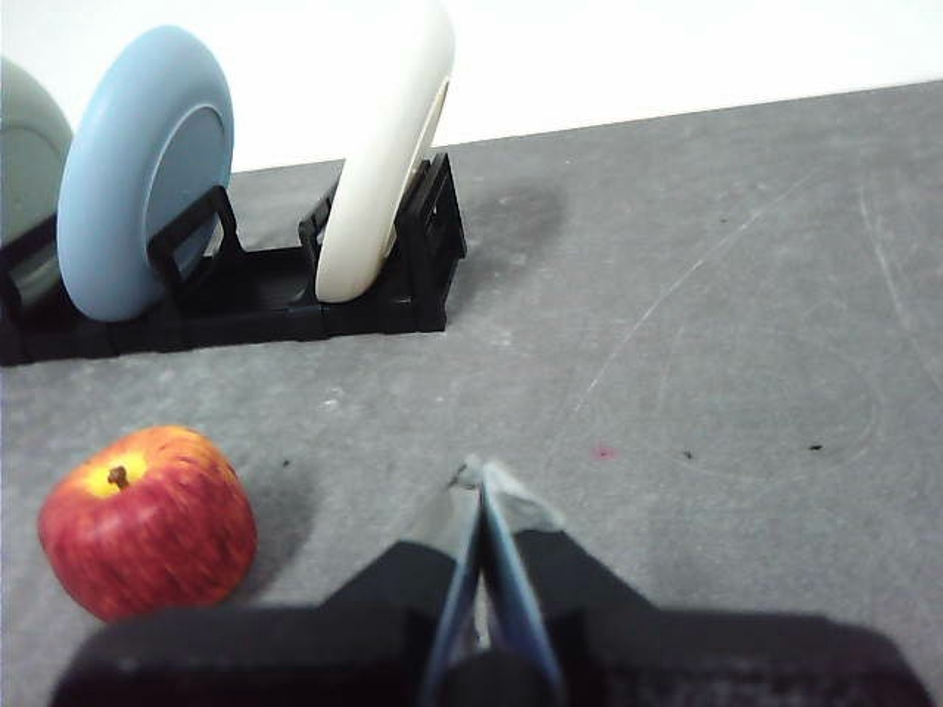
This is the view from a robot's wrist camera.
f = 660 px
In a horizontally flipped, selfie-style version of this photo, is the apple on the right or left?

right

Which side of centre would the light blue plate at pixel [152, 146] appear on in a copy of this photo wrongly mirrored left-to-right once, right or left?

right

